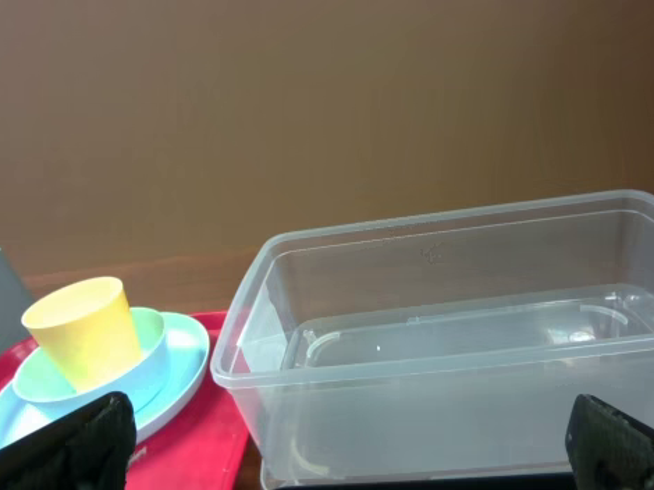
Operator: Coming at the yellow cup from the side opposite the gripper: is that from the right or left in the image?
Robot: Left.
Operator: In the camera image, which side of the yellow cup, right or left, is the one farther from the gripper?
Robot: Left.
